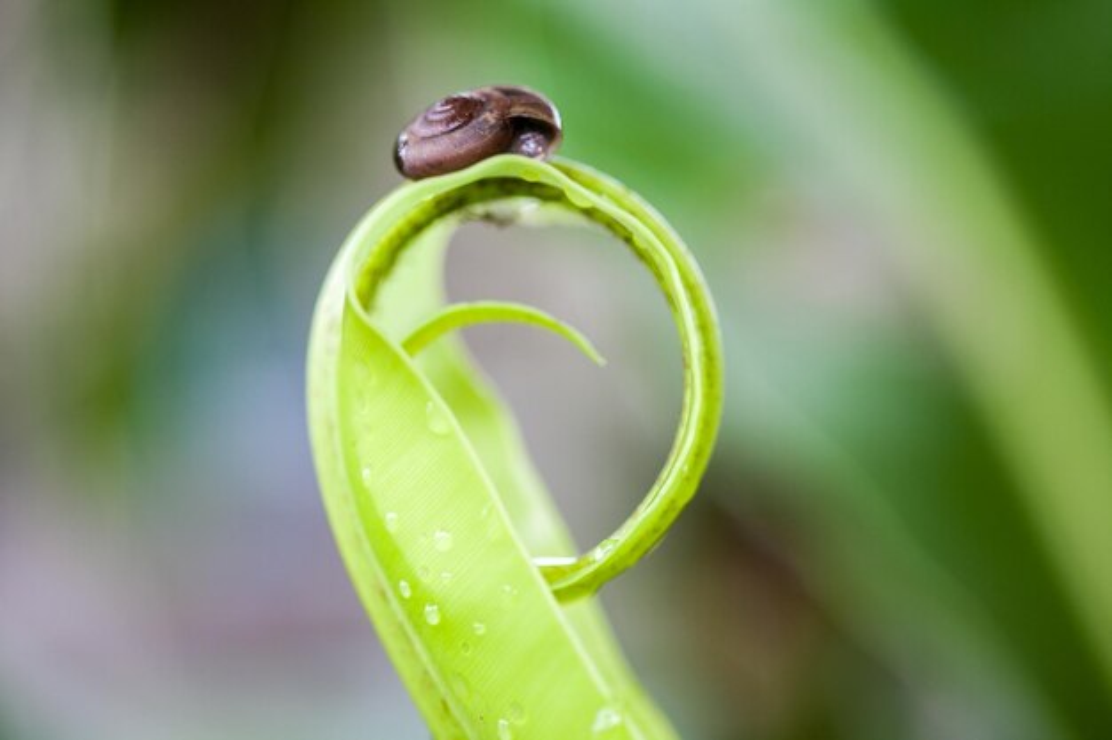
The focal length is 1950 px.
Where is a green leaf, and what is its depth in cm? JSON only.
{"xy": [475, 471], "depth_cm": 15.6}
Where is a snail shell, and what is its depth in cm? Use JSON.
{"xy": [478, 130], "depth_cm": 17.0}
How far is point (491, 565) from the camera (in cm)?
15.5
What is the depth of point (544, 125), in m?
0.174
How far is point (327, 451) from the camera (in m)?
0.161
